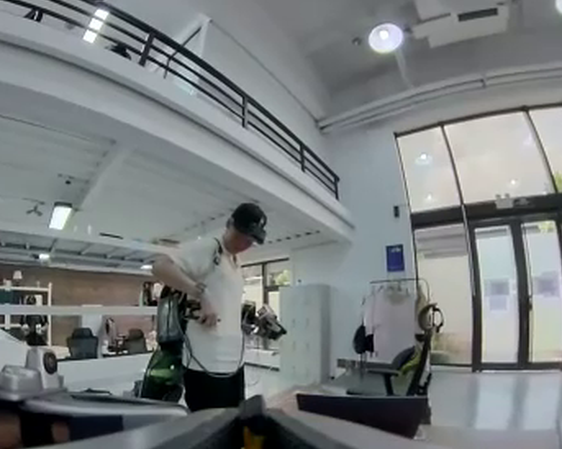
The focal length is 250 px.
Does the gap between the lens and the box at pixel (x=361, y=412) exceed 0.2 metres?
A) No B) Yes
B) Yes

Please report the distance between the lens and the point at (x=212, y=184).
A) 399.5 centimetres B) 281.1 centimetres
B) 281.1 centimetres

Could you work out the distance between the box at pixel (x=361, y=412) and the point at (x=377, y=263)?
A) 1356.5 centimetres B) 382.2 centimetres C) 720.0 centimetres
B) 382.2 centimetres

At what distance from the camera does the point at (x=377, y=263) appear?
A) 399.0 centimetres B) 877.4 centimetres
A) 399.0 centimetres

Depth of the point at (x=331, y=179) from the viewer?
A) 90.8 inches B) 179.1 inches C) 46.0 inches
B) 179.1 inches

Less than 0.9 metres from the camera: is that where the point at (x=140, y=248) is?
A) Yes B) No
B) No

